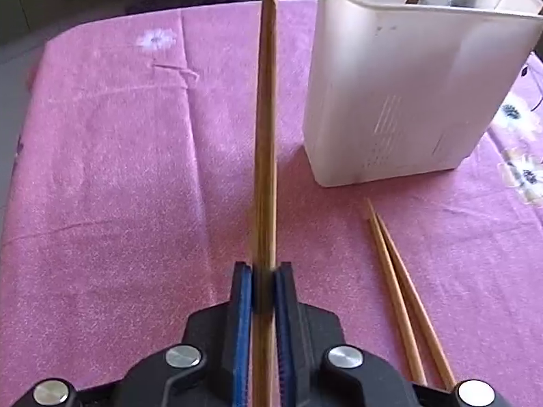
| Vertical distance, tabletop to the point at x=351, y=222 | 0 mm |
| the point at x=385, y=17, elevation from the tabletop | 149 mm |
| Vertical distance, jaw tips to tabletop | 125 mm |
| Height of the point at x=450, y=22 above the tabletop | 148 mm |
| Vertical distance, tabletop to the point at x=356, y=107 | 86 mm |
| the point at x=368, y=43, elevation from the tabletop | 133 mm |
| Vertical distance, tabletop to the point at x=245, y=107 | 0 mm |
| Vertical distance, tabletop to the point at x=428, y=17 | 150 mm |
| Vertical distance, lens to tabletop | 250 mm |
